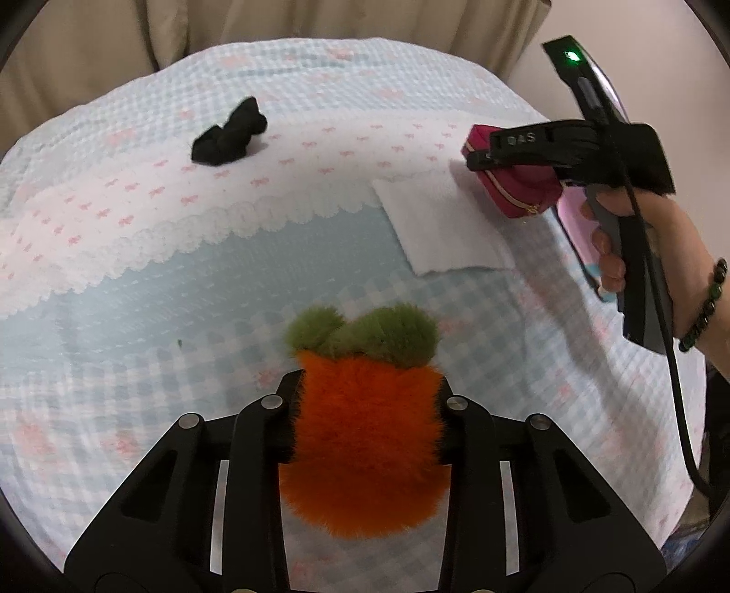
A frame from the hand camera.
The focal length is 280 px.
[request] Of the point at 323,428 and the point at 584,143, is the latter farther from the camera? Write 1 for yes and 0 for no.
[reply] 1
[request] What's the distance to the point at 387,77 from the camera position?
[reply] 0.408m.
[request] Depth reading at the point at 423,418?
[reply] 0.072m.
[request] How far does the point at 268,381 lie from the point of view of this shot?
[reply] 0.133m.
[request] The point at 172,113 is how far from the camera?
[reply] 0.254m.
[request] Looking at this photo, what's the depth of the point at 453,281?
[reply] 0.192m.
